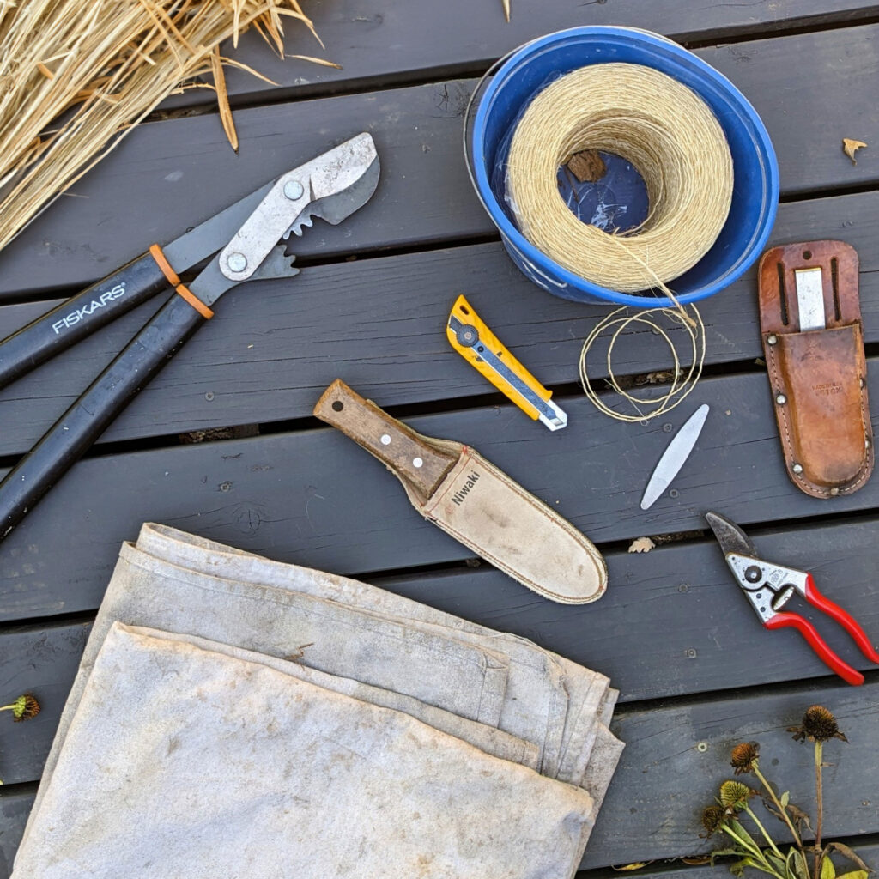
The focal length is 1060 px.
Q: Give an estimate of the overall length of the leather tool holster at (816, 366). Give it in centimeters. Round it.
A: roughly 24 centimeters
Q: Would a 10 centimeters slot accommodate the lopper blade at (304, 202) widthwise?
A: yes
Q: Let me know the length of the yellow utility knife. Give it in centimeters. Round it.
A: roughly 14 centimeters
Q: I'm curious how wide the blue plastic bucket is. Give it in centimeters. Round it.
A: roughly 27 centimeters
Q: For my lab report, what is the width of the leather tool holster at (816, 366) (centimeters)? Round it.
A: roughly 9 centimeters
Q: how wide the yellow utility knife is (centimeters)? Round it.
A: roughly 3 centimeters
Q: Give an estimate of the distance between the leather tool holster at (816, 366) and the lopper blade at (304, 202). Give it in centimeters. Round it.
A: roughly 50 centimeters
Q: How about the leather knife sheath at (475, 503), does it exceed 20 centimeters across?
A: no
